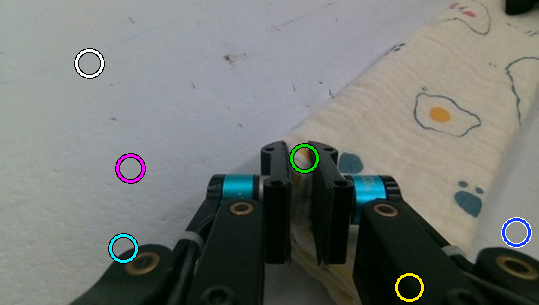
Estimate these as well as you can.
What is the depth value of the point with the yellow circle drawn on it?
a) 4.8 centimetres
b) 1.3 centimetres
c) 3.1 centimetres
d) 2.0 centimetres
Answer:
a) 4.8 centimetres
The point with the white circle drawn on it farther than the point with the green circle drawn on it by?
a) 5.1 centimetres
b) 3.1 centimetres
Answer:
b) 3.1 centimetres
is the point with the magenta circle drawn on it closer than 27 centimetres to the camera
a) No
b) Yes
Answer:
b) Yes
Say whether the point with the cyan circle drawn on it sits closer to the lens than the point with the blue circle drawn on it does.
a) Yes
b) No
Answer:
a) Yes
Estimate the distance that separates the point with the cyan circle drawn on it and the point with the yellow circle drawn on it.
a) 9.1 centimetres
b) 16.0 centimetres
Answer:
a) 9.1 centimetres
